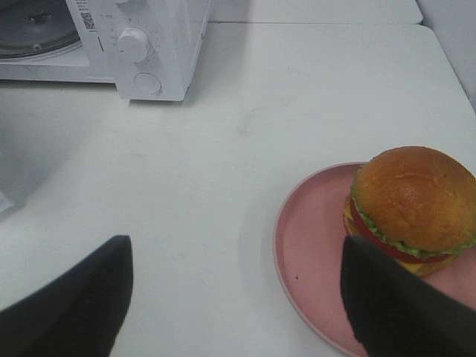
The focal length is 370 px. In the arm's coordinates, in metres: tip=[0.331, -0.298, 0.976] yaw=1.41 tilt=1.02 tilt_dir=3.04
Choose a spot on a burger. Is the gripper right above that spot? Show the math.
Burger: at (411, 210)
Going straight down, the gripper lands: below the picture
Error right in the picture ≈ 0.131 m
Error up in the picture ≈ 0.107 m
Picture right, in the arm's axes = (cos(yaw), sin(yaw)) = (cos(1.41), sin(1.41)) = (0.160, 0.987)
Picture up, in the arm's axes = (-sin(yaw), cos(yaw)) = (-0.987, 0.160)
Move = error right × picture right + error up × picture up = 0.131 × (0.160, 0.987) + 0.107 × (-0.987, 0.160) = (-0.085, 0.146) m
Goal = tip + move = (0.331, -0.298) + (-0.085, 0.146) = (0.246, -0.152) m
Length of the move = √((-0.085)² + 0.146²) = 0.169 m
Lined up (within 0.02 m)? 0.169 ≥ 0.02, so no
